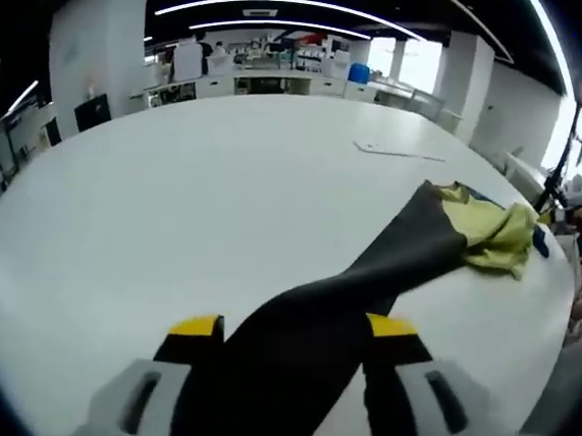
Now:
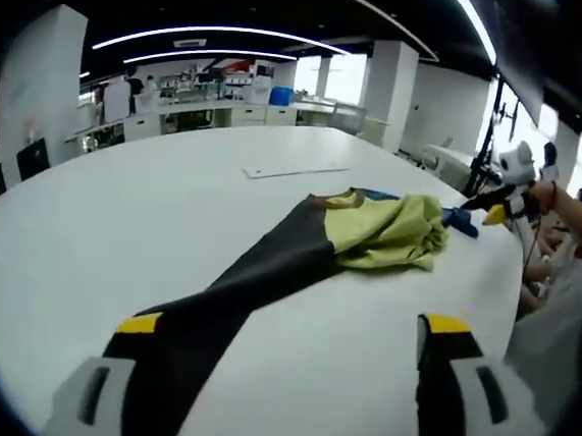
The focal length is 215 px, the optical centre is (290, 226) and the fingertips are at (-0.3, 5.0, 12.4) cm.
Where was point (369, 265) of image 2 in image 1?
[485, 264]
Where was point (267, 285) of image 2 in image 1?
[411, 270]
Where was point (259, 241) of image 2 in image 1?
[391, 223]
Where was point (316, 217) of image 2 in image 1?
[438, 206]
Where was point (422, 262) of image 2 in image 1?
[516, 270]
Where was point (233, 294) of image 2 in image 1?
[378, 278]
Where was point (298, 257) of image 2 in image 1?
[439, 245]
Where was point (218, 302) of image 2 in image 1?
[362, 285]
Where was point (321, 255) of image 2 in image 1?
[456, 247]
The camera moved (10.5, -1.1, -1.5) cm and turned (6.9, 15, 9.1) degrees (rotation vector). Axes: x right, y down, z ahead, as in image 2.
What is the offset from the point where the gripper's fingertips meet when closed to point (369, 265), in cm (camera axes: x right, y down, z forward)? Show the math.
Match in image 1: (485, 264)
Lens distortion: too large to triangulate
Depth ≈ 26.3 cm
Right of the camera ≈ 10.3 cm
Down from the camera ≈ 5.1 cm
Offset = (right, down, depth) − fingertips = (10.3, 5.1, 26.3) − (-0.3, 5.0, 12.4) = (10.6, 0.1, 13.9) cm
Between the fingers? no
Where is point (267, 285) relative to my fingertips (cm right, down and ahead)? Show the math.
Match in image 1: (411, 270)
Lens distortion: too large to triangulate
Depth ≈ 22.1 cm
Right of the camera ≈ -2.4 cm
Down from the camera ≈ 6.3 cm
Offset = (right, down, depth) − fingertips = (-2.4, 6.3, 22.1) − (-0.3, 5.0, 12.4) = (-2.1, 1.3, 9.7) cm
Between the fingers? no
